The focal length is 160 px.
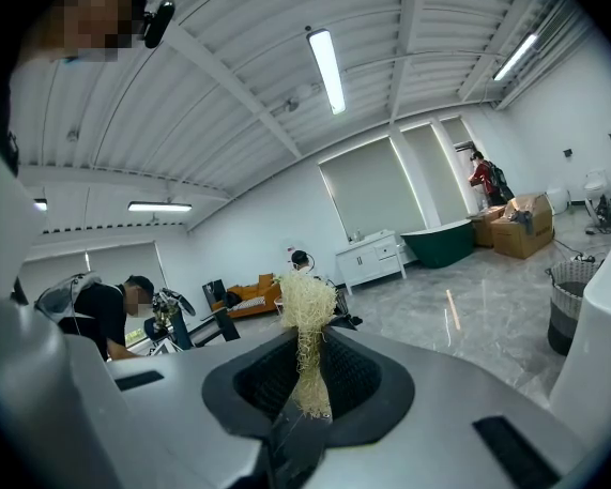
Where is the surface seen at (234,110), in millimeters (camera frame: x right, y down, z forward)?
(-885, -1652, 1598)

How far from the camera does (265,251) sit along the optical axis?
356.2 cm

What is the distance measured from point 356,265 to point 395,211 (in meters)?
1.343

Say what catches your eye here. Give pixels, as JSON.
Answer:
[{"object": "fibre brush", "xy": [307, 301]}]

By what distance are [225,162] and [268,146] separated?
794 millimetres

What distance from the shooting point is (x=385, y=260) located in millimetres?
2342

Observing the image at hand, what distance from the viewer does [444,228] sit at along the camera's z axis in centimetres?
198.3

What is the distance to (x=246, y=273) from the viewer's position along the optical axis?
12.399ft

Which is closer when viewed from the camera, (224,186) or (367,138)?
(367,138)

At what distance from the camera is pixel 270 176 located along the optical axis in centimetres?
318.4

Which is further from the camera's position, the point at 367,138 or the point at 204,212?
the point at 204,212

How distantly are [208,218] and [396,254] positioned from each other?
14.687ft

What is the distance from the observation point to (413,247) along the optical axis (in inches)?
87.98

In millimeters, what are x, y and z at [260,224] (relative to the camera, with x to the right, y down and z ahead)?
(-1004, -456, 3552)

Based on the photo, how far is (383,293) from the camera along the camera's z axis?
2109 millimetres

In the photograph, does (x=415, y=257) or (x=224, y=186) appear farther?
(x=224, y=186)

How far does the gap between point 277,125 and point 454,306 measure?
9.988 ft

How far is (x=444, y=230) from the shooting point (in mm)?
1868
